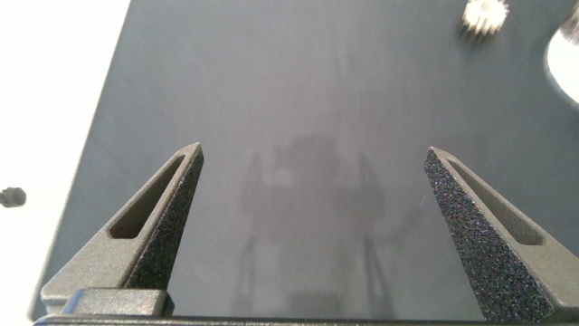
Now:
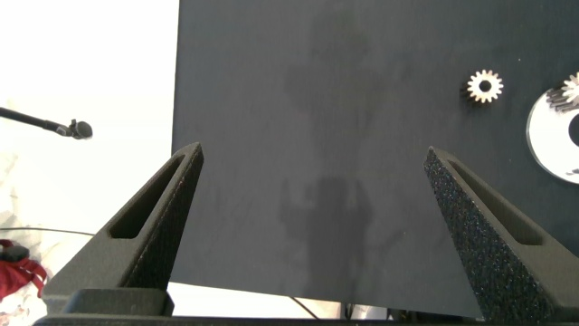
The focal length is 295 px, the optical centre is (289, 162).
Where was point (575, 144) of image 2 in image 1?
out of view
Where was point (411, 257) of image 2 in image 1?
[441, 238]
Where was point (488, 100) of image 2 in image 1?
[494, 25]
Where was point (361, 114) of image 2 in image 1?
[340, 58]
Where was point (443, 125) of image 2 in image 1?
[444, 64]
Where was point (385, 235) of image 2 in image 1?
[395, 207]
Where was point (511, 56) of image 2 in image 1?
out of view
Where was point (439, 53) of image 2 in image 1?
out of view
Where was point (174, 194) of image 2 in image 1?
on the gripper
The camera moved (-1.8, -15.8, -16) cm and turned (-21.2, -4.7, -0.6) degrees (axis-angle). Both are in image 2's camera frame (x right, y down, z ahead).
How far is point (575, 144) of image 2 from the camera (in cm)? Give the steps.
Same point in image 1: out of view, so can't triangulate
Depth ~ 37.7 cm
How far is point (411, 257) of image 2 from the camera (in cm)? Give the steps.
Same point in image 1: (441, 238)
Lens distortion: small
Corrected for the turn = (441, 238) rotated by (21.2, 4.7, 0.6) degrees = (468, 130)
Disparity in y = 130 - 257 = -127 px
Pixels from centre = 130 - 162 = -32 px
Depth = (focal length * move down - pixels from centre * move ahead) / disparity = (295 * (-15.8) - (-32) * (-16)) / (-127) = (-4661 - 512) / (-127) = -5173 / (-127) = 40.7 cm
